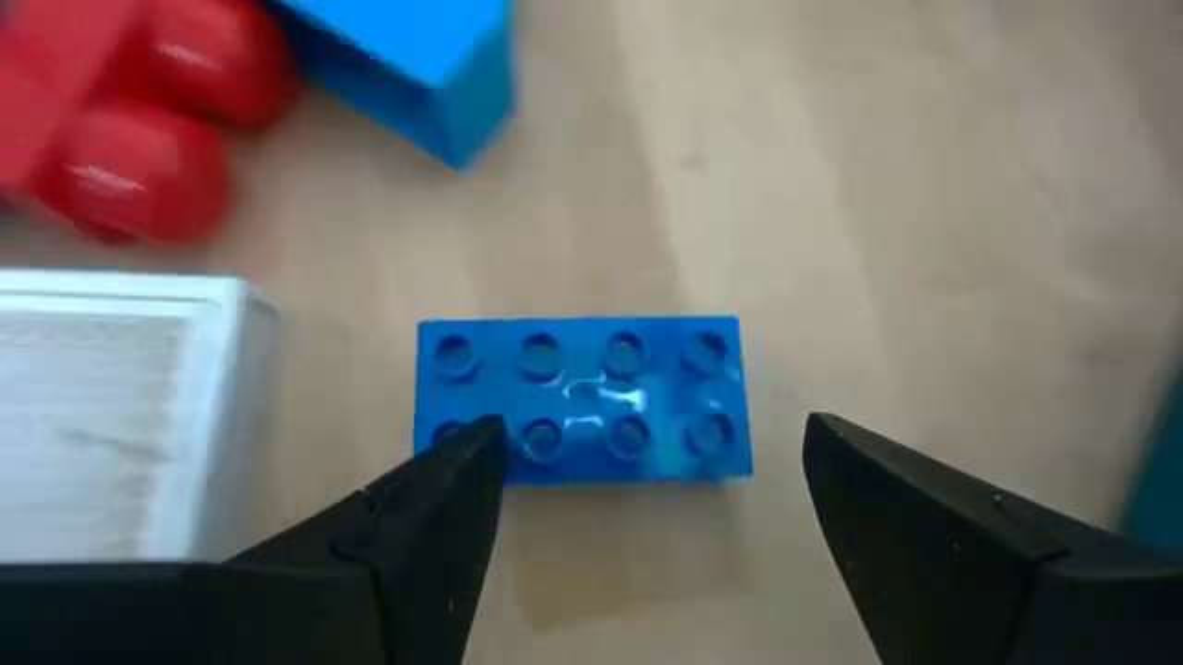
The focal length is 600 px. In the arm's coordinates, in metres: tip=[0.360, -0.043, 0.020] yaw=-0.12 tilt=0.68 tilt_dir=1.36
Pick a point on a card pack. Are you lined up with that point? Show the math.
Card pack: pixel (111, 425)
Where the gripper would land if it went straight down: (648, 441)
Offset right in the image ≈ -0.096 m
Offset up in the image ≈ 0.002 m
Image right, in the arm's axes = (cos(yaw), sin(yaw)) = (cos(-0.12), sin(-0.12)) = (0.993, -0.120)
Image up, in the arm's axes = (-sin(yaw), cos(yaw)) = (0.120, 0.993)
Move = offset right * image right + offset up * image up = -0.096 * (0.993, -0.120) + 0.002 * (0.120, 0.993) = (-0.095, 0.014) m
Target = tip + move = (0.360, -0.043) + (-0.095, 0.014) = (0.265, -0.029) m
Length of the move = sqrt((-0.095)^2 + 0.014^2) = 0.096 m
Lined up (within 0.02 m)? 0.096 >= 0.02, so no
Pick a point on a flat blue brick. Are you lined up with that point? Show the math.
Flat blue brick: pixel (583, 396)
Where the gripper would land if it went straight down: (648, 441)
Offset right in the image ≈ -0.012 m
Offset up in the image ≈ 0.009 m
Image right, in the arm's axes = (cos(yaw), sin(yaw)) = (cos(-0.12), sin(-0.12)) = (0.993, -0.120)
Image up, in the arm's axes = (-sin(yaw), cos(yaw)) = (0.120, 0.993)
Move = offset right * image right + offset up * image up = -0.012 * (0.993, -0.120) + 0.009 * (0.120, 0.993) = (-0.011, 0.010) m
Target = tip + move = (0.360, -0.043) + (-0.011, 0.010) = (0.349, -0.033) m
Length of the move = sqrt((-0.011)^2 + 0.010^2) = 0.015 m
Lined up (within 0.02 m)? 0.015 < 0.02, so yes
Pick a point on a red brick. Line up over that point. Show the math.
Red brick: pixel (130, 111)
Where the gripper would land if it went straight down: (648, 441)
Offset right in the image ≈ -0.102 m
Offset up in the image ≈ 0.061 m
Image right, in the arm's axes = (cos(yaw), sin(yaw)) = (cos(-0.12), sin(-0.12)) = (0.993, -0.120)
Image up, in the arm's axes = (-sin(yaw), cos(yaw)) = (0.120, 0.993)
Move = offset right * image right + offset up * image up = -0.102 * (0.993, -0.120) + 0.061 * (0.120, 0.993) = (-0.094, 0.073) m
Target = tip + move = (0.360, -0.043) + (-0.094, 0.073) = (0.266, 0.030) m
Length of the move = sqrt((-0.094)^2 + 0.073^2) = 0.119 m
Lined up before moving (within 0.02 m)? 0.119 >= 0.02, so no
